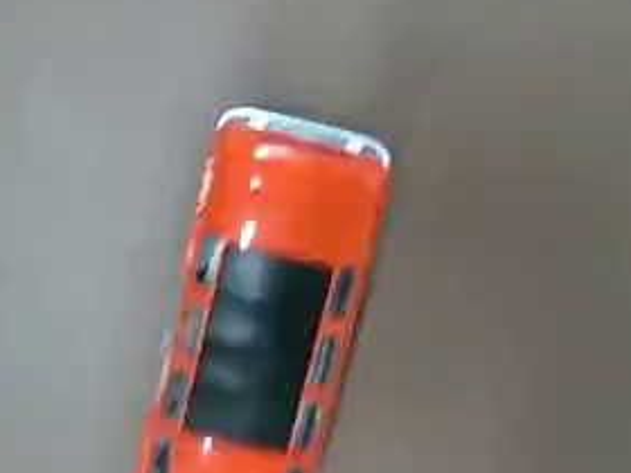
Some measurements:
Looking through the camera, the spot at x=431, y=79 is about 26.7 cm away.
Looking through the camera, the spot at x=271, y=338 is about 22.6 cm away.
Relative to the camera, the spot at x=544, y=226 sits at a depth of 27.3 cm.
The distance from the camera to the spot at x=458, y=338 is 27.6 cm.
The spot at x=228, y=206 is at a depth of 22.6 cm.
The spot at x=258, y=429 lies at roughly 22.8 cm from the camera.
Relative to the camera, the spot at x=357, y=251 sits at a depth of 22.9 cm.
